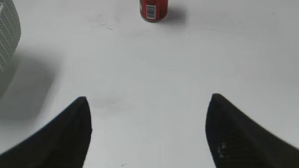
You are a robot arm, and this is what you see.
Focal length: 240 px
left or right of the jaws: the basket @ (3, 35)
Going by the photo, left.

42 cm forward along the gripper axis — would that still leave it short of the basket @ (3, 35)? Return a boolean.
False

